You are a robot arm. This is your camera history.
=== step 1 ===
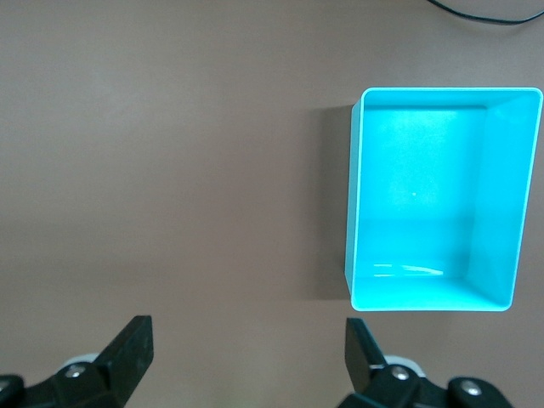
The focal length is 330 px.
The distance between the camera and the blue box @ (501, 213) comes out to 50.3 cm.
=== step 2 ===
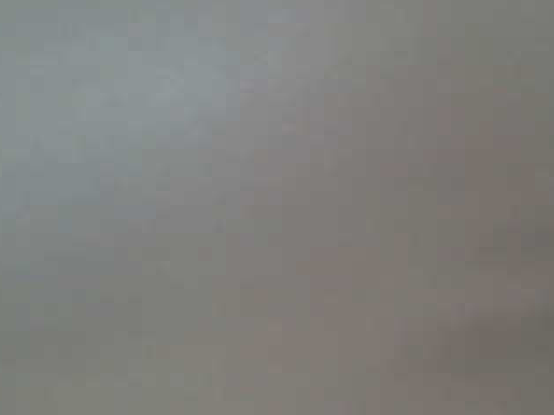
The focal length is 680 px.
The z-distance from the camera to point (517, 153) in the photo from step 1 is 47.2 cm.
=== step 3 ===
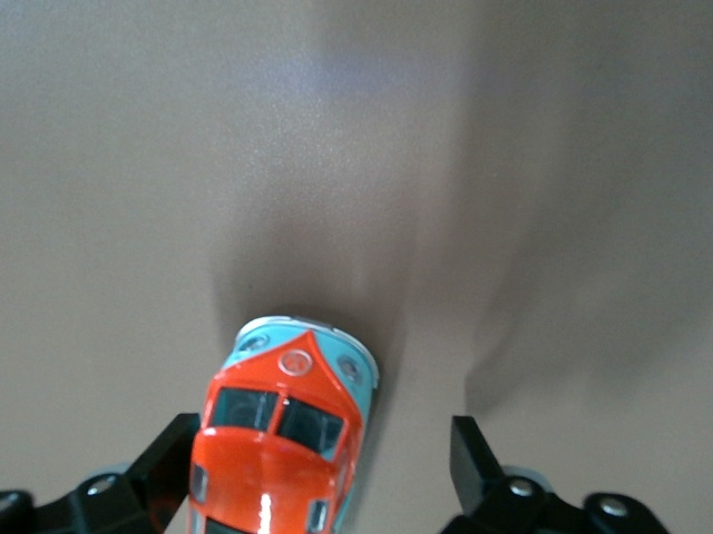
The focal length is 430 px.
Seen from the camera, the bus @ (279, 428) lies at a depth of 11.5 cm.
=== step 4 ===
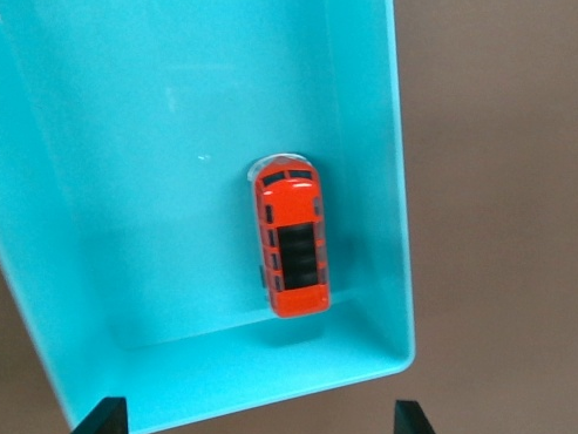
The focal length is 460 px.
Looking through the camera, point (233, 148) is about 35.9 cm away.
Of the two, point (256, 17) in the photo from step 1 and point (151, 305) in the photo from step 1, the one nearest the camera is point (256, 17) in the photo from step 1.
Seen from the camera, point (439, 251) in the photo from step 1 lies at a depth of 57.7 cm.
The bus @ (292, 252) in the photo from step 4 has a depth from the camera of 33.4 cm.
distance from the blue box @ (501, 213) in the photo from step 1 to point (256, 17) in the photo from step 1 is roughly 48.7 cm
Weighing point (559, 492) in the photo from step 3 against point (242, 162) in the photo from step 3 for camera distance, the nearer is point (242, 162) in the photo from step 3.
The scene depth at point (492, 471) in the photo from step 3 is 11.5 cm.
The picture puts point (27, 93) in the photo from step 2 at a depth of 57.4 cm.
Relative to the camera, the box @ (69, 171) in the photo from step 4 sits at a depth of 34.1 cm.
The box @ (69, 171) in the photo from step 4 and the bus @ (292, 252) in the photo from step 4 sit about 17.7 cm from each other.
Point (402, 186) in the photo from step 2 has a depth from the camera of 53.4 cm.
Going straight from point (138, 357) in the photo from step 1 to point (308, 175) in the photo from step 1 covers 45.0 cm.
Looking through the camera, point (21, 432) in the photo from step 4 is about 39.8 cm away.
